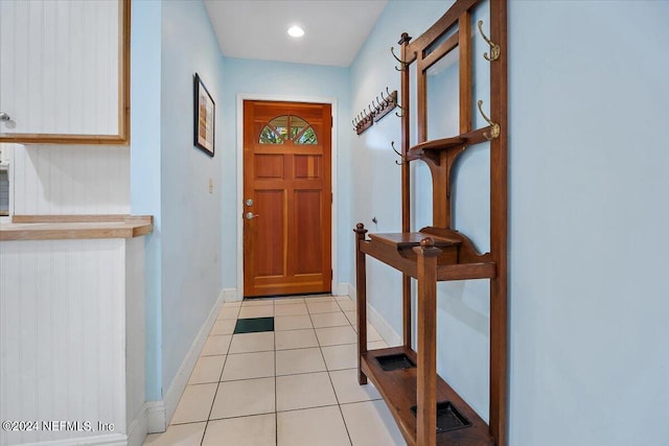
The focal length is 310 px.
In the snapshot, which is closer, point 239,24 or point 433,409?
point 433,409

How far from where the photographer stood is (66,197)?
1.66 metres

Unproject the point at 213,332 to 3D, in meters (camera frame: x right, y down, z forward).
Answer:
(-0.98, 0.89, 2.50)

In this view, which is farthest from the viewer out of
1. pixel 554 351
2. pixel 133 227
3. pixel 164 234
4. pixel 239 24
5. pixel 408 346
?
pixel 239 24

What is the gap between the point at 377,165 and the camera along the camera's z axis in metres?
2.48

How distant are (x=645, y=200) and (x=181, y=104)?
2008mm

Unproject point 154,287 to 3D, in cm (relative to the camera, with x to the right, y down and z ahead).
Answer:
(-85, 31, 145)

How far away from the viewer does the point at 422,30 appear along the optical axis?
1.71 m

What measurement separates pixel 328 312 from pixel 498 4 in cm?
255

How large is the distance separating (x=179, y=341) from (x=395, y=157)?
5.73ft

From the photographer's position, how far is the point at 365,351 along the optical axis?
1770mm

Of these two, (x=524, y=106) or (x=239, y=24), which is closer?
(x=524, y=106)

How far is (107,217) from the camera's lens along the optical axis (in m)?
1.65

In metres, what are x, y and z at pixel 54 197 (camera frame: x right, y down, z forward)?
(-1.50, -0.13, 1.65)

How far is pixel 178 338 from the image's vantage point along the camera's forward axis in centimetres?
170

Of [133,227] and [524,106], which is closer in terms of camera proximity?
[524,106]

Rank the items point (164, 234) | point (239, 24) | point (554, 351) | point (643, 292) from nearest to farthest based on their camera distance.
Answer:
1. point (643, 292)
2. point (554, 351)
3. point (164, 234)
4. point (239, 24)

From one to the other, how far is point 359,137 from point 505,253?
2.19m

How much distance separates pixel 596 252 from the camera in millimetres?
794

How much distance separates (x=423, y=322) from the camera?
997 mm

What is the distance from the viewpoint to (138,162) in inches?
56.1

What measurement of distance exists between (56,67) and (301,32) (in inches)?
74.5

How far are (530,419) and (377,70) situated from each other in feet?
7.85
